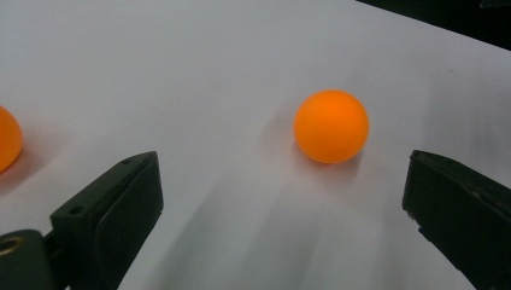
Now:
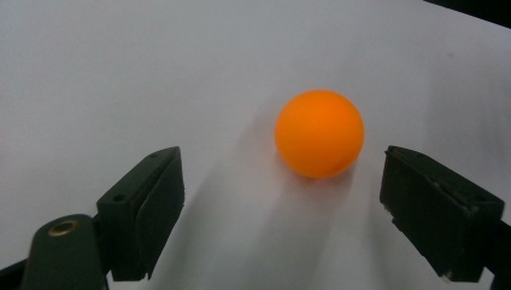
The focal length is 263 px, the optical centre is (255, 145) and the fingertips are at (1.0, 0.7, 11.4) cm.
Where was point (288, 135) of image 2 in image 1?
[306, 125]
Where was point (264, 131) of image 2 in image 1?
[283, 127]
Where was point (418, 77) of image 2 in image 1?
[420, 88]
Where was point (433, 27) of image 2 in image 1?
[434, 46]
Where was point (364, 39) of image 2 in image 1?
[372, 54]
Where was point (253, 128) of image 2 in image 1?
[273, 125]
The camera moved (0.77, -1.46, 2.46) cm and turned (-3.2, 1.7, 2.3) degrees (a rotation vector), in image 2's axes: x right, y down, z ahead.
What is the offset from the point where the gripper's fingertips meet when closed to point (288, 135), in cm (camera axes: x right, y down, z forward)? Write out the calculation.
Match in image 1: (306, 125)
Lens distortion: small
Corrected for the turn = (306, 125) rotated by (3.2, -1.7, -2.3) degrees = (297, 108)
Parallax in y = 108 - 135 = -27 px
Pixels from centre = 108 - 145 = -37 px
Depth = (focal length · move down - pixels from centre · move ahead) / parallax = (263 · (-1.46) - (-37) · 2.46) / (-27) = (-383.98 - (-91.02)) / (-27) = -292.96 / (-27) = 10.9 cm
Right of the camera = (x - centre x) · depth / focal length = (288 - 255) · 10.9 / 263 = 1.4 cm
Down from the camera = (y - centre y) · depth / focal length = (135 - 145) · 10.9 / 263 = -0.4 cm
Offset = (right, down, depth) - fingertips = (1.4, -0.4, 10.9) - (1.0, 0.7, 11.4) = (0.4, -1.1, -0.5) cm
Is that point where the fingertips would close? maybe
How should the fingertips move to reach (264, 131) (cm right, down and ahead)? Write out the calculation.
Match in image 1: (283, 127)
Lens distortion: small
Corrected for the turn = (283, 127) rotated by (3.2, -1.7, -2.3) degrees = (274, 111)
Parallax in y = 111 - 131 = -20 px
Pixels from centre = 111 - 145 = -34 px
Depth = (focal length · move down - pixels from centre · move ahead) / parallax = (263 · (-1.46) - (-34) · 2.46) / (-20) = (-383.98 - (-83.64)) / (-20) = -300.34 / (-20) = 15.0 cm
Right of the camera = (x - centre x) · depth / focal length = (264 - 255) · 15.0 / 263 = 0.5 cm
Down from the camera = (y - centre y) · depth / focal length = (131 - 145) · 15.0 / 263 = -0.8 cm
Offset = (right, down, depth) - fingertips = (0.5, -0.8, 15.0) - (1.0, 0.7, 11.4) = (-0.5, -1.5, 3.6) cm
Is that point where the fingertips would close? no
